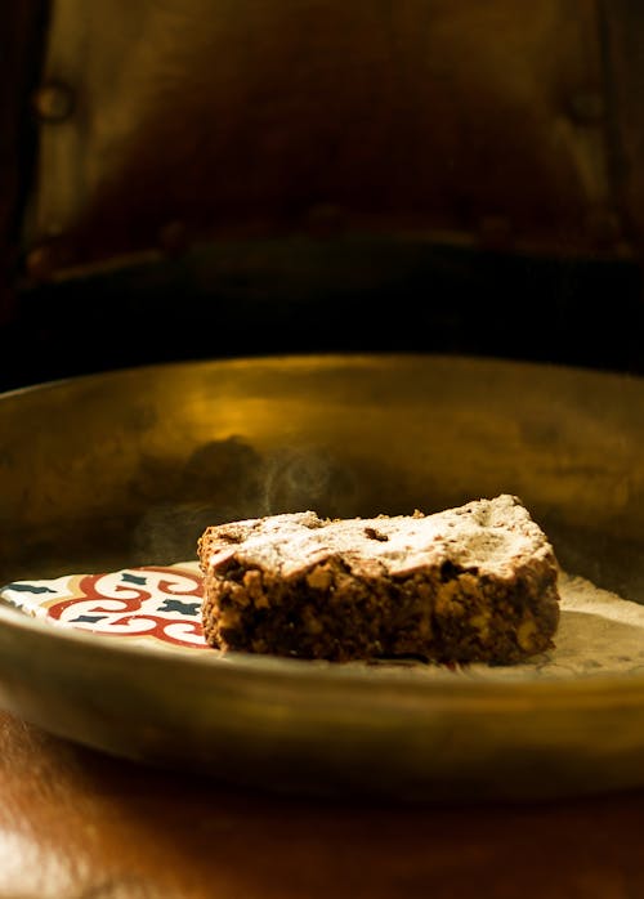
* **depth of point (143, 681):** 377 mm
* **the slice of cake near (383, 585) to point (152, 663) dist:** 107 mm
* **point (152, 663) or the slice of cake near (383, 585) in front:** point (152, 663)
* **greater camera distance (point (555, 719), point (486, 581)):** point (486, 581)
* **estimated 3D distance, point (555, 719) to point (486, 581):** 106 mm
